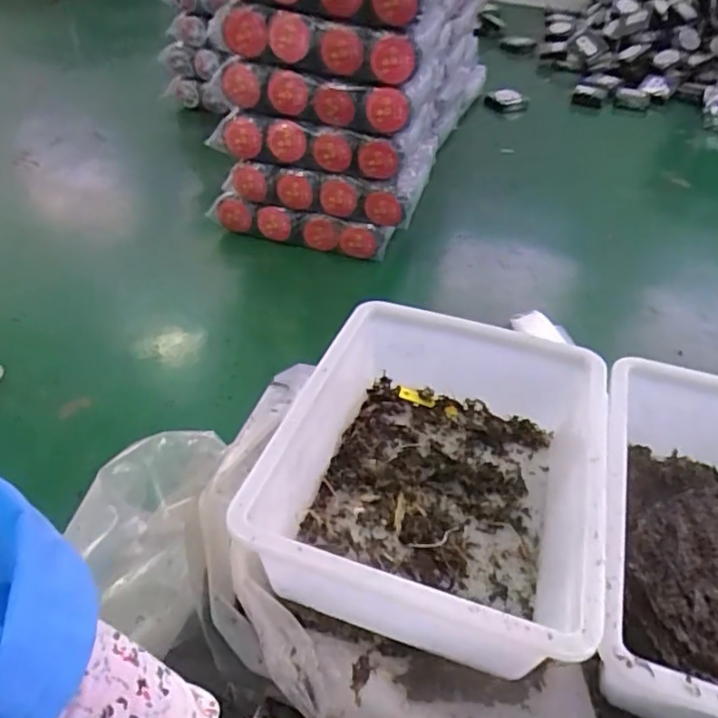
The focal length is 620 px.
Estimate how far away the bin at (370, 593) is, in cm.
59.9
